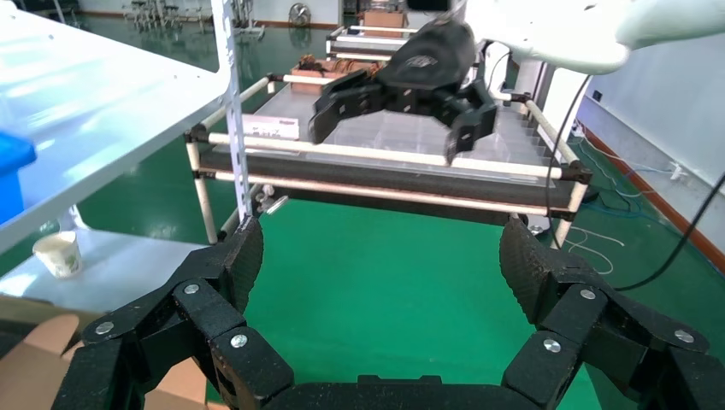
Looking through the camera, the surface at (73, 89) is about 52.4 cm away.
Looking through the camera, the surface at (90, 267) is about 80.4 cm away.
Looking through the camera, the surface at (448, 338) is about 54.0 cm away.
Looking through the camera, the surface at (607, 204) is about 222.1 cm away.
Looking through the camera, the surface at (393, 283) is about 63.0 cm away.
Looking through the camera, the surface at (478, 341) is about 53.8 cm away.
